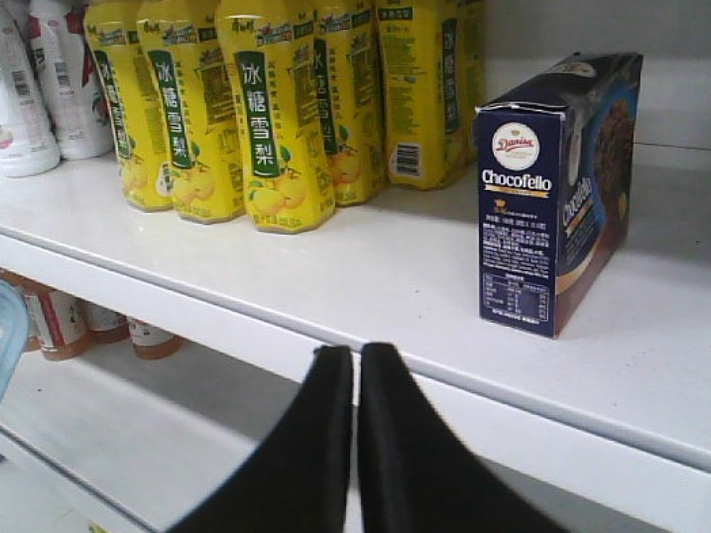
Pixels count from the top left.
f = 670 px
1. Of the cookies near column 551, row 194 and the surface at column 365, row 418, which is a longer way from the camera?
The cookies near column 551, row 194
2. which is nearer, the surface at column 323, row 471 or the surface at column 612, row 107
The surface at column 323, row 471
3. The surface at column 295, row 444 or the surface at column 227, row 147, farther from camera?
The surface at column 227, row 147
4. Length of the straight line joining the cookies near column 551, row 194 and the surface at column 227, row 147?
0.291 metres
5. Depth to the surface at column 462, row 152, please.
0.581 metres
6. I want to know how far the surface at column 395, row 110 is from the surface at column 462, row 152.
0.075 metres
